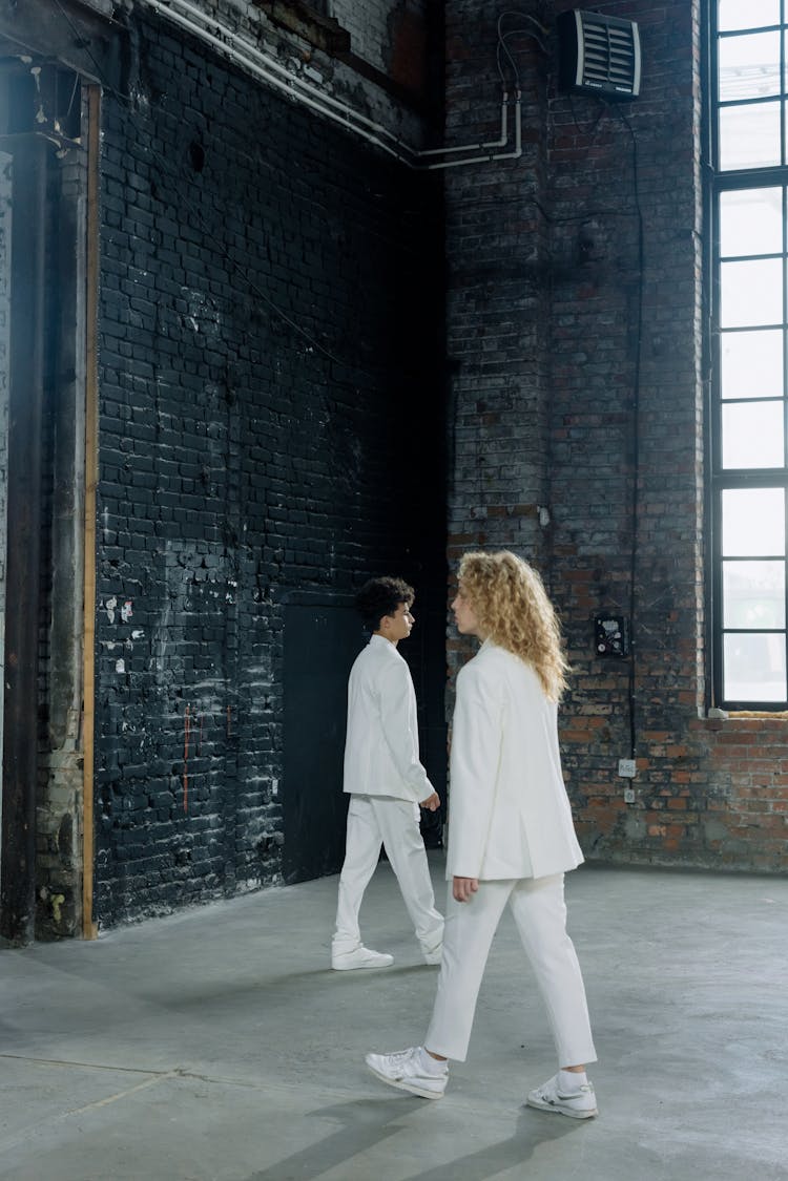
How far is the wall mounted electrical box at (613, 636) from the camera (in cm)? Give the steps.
Opposite edges: (611, 614), (611, 658)
Physical size ≈ 26.5 cm
Apparent size = 658 − 614 = 44 px
Focal length ≈ 1400 px
Depth = focal length × physical size ÷ apparent size = 1400 × 26.5 ÷ 44 = 843.2 cm
